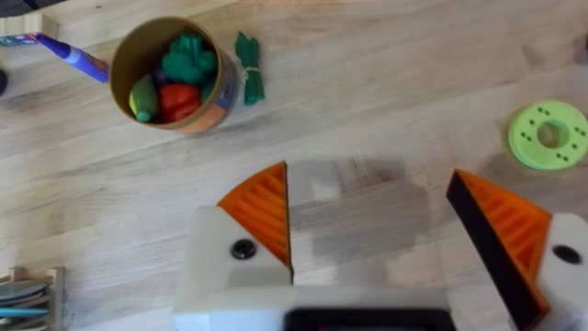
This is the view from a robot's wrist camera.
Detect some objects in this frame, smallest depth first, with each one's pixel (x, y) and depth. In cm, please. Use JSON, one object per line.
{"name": "green plastic ring", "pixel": [571, 124], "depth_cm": 41.3}
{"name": "brown cylindrical container", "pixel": [144, 47], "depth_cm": 42.5}
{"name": "red toy pepper", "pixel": [176, 101], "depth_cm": 43.1}
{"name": "purple marker", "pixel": [81, 60], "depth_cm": 44.9}
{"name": "wooden dish rack", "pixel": [51, 300], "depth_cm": 46.5}
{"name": "green toy vegetable bundle", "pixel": [248, 51], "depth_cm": 46.5}

